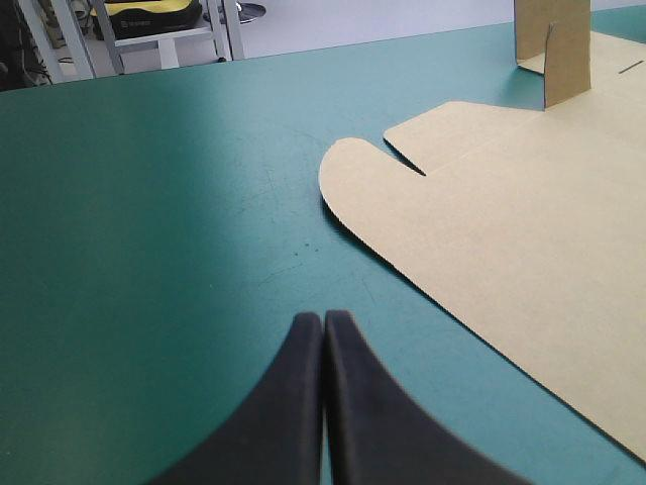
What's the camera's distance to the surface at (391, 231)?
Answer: 40.5 centimeters
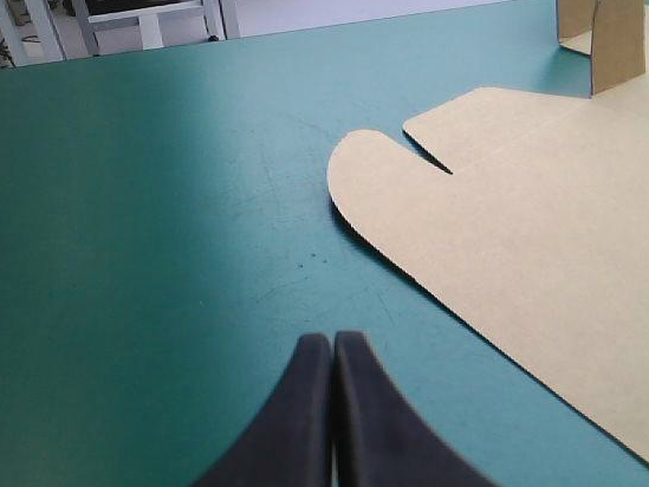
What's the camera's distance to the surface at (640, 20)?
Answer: 53.4 centimeters
